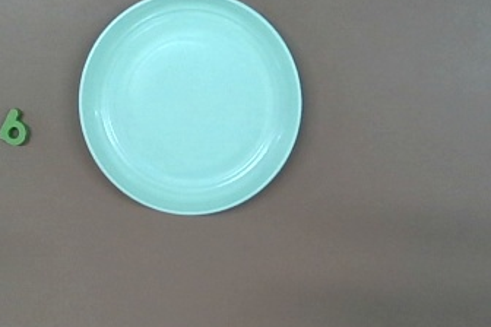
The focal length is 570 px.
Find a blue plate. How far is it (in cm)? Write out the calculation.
Pixel: (192, 83)
Endpoints: (79, 102), (300, 102)
Apparent size = 300 - 79 = 221 px
Real size ≈ 19.7 cm
Depth = focal length · real size / apparent size = 570 · 19.7 / 221 = 50.8 cm
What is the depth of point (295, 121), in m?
0.501
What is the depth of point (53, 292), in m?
0.581
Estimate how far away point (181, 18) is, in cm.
50.2
